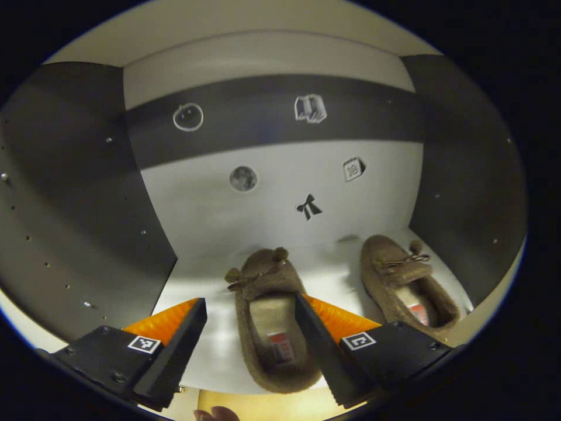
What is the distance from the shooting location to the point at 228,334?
174 mm

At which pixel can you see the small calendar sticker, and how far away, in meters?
(353, 169), 0.271 meters

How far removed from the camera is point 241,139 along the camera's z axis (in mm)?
225

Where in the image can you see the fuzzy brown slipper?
(260, 280)

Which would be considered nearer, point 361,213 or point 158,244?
point 158,244

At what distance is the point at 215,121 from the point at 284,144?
0.098 meters

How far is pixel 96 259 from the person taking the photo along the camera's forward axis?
0.115 meters

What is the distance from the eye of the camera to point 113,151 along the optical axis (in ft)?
0.510

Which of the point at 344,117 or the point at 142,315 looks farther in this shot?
the point at 344,117

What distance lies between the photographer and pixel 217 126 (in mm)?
209

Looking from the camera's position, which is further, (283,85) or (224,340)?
(283,85)

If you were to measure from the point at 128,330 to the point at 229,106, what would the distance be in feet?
0.899

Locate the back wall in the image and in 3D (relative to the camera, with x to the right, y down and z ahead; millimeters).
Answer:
(236,216), at (-66, 11, 279)

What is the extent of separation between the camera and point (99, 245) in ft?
0.411

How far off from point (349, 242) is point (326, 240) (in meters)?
0.049

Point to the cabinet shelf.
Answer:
(216, 356)

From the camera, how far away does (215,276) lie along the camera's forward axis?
270 millimetres

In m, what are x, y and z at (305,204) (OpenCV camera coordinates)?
(0.040, -0.011, 0.288)

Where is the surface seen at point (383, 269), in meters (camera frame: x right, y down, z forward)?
(0.124, 0.076, 0.186)

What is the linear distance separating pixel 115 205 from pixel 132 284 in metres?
0.119

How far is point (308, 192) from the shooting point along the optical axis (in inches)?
10.95

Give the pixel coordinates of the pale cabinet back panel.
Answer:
(201,204)

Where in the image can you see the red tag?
(281, 345)
